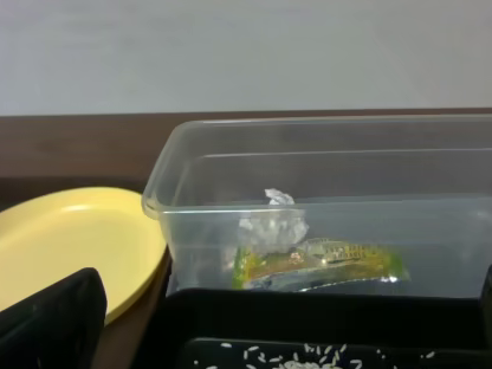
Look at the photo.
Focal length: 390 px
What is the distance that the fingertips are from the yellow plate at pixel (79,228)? 33.9 cm.
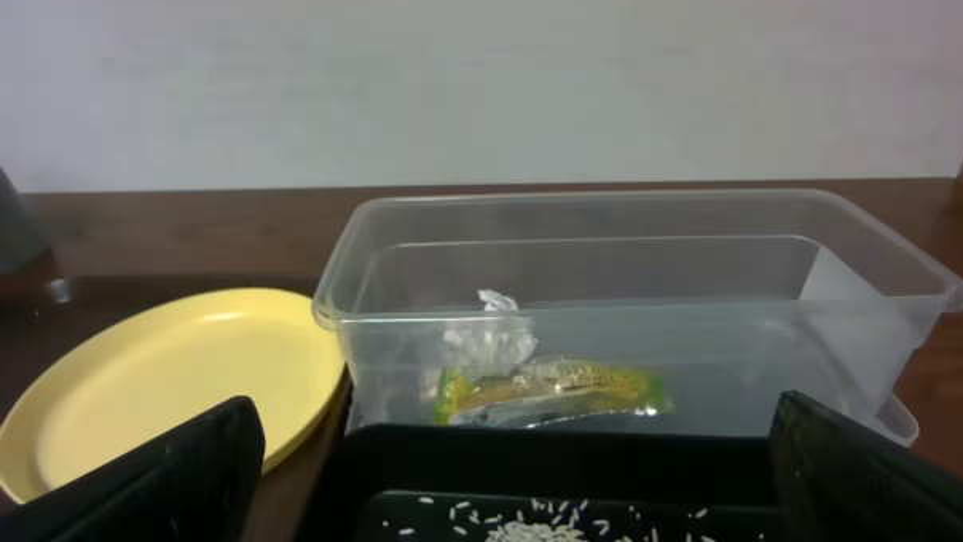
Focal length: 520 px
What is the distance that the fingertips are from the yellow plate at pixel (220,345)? 34.1 cm.
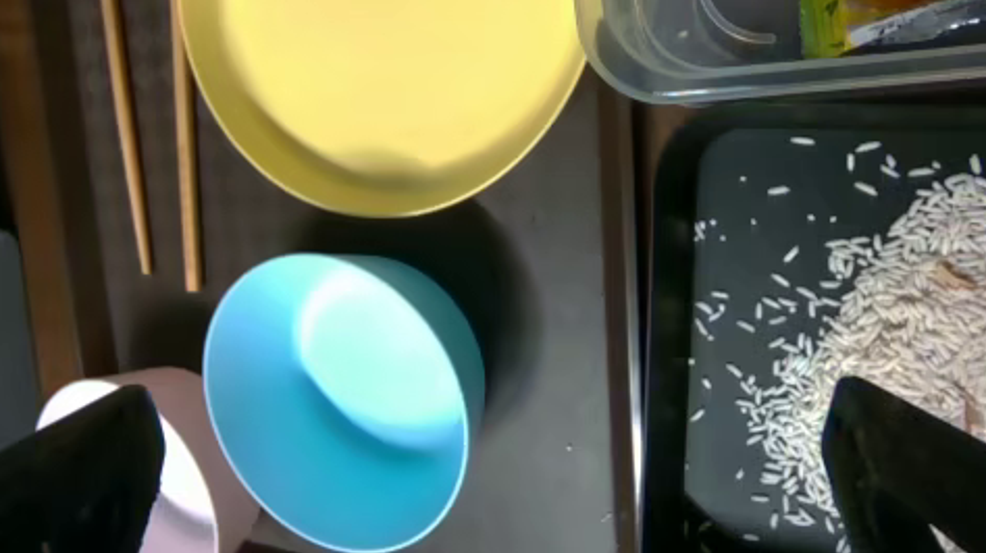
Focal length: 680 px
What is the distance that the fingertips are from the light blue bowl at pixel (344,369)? 22.6 cm.
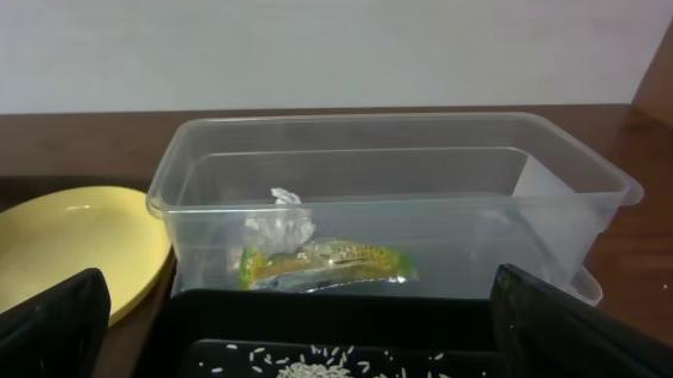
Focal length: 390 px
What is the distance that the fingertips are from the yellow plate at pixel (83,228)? 33.9 cm.
